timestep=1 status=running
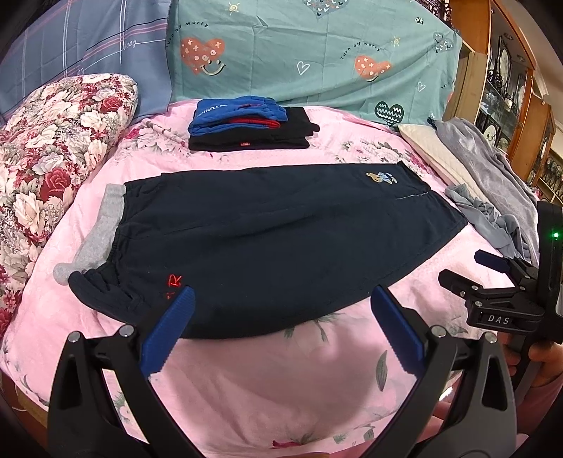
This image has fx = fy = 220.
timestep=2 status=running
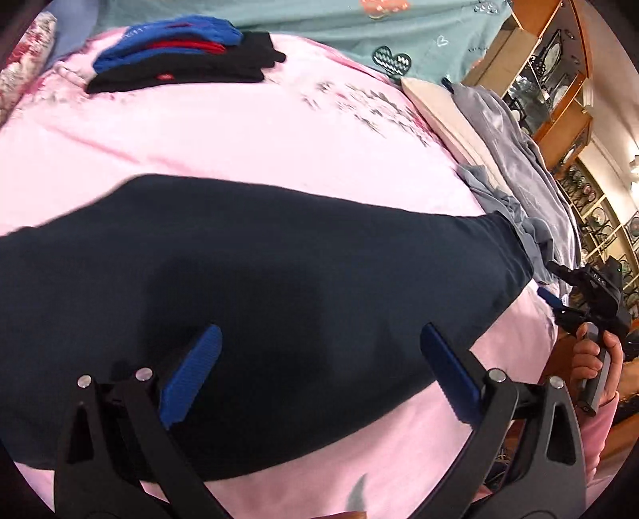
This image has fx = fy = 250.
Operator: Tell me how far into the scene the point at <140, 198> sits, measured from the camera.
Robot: The camera is 11.9 cm from the point at <140, 198>.
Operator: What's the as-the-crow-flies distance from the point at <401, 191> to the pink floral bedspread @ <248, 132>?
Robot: Around 19.2 cm, point to point.
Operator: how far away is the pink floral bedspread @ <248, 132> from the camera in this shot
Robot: 23.2 cm or so.
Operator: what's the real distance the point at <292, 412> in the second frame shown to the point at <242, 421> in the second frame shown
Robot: Around 2.8 cm, point to point.
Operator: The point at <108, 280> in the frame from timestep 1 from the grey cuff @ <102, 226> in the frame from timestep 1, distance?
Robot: Best guess: 8.9 cm.
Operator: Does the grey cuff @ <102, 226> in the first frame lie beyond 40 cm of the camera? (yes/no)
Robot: No
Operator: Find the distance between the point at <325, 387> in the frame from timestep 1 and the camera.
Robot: Roughly 13.5 cm.
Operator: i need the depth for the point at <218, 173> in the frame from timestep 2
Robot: Somewhere near 18.7 cm.
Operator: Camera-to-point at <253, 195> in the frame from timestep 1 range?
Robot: It's roughly 32.6 cm from the lens.
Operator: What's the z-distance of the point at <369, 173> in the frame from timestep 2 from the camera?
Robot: I'd estimate 27.6 cm.
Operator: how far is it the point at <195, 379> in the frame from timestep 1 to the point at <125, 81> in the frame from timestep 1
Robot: Approximately 69.6 cm.
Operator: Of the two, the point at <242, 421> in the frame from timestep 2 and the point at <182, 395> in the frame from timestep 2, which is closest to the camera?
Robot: The point at <182, 395> in the frame from timestep 2 is in front.
